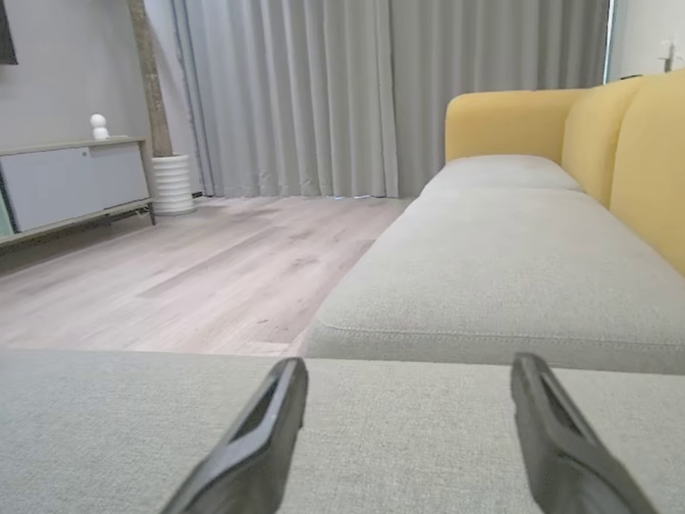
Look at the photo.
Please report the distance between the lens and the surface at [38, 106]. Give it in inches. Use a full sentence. Seen from the camera, the surface at [38, 106] lies at a depth of 113.3 in.
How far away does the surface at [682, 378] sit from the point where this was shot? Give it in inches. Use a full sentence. From where the picture was taken, the surface at [682, 378] is about 15.8 in away.
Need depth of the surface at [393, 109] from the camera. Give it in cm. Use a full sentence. The surface at [393, 109] has a depth from the camera of 364.5 cm.
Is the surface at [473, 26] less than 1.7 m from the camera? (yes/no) no
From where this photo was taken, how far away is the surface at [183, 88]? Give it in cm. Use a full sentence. The surface at [183, 88] lies at roughly 403.4 cm from the camera.
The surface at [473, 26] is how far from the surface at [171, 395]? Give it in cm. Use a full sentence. The actual distance between the surface at [171, 395] and the surface at [473, 26] is close to 351.8 cm.
